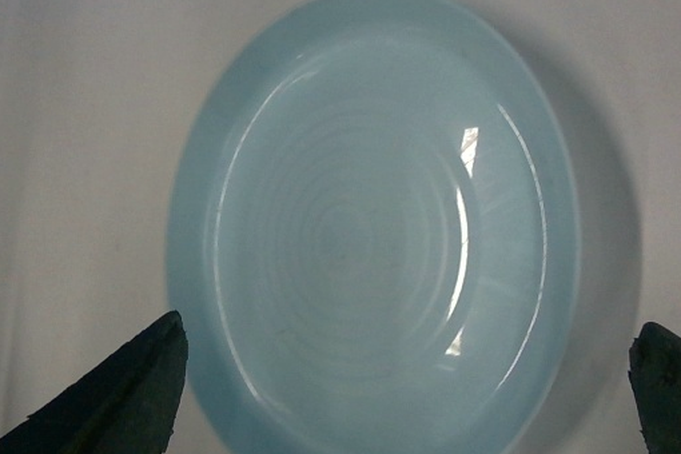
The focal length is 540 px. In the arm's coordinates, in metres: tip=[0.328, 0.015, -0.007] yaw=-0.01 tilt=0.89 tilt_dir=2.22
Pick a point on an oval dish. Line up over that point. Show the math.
Oval dish: pixel (370, 247)
Going straight down, the gripper lands at: (539, 318)
Offset right in the image ≈ -0.062 m
Offset up in the image ≈ 0.022 m
Image right, in the arm's axes = (cos(yaw), sin(yaw)) = (cos(-0.01), sin(-0.01)) = (1.000, -0.010)
Image up, in the arm's axes = (-sin(yaw), cos(yaw)) = (0.010, 1.000)
Move = offset right * image right + offset up * image up = -0.062 * (1.000, -0.010) + 0.022 * (0.010, 1.000) = (-0.062, 0.023) m
Target = tip + move = (0.328, 0.015) + (-0.062, 0.023) = (0.266, 0.038) m
Length of the move = sqrt((-0.062)^2 + 0.023^2) = 0.066 m
Lined up already (within 0.02 m)? 0.066 >= 0.02, so no
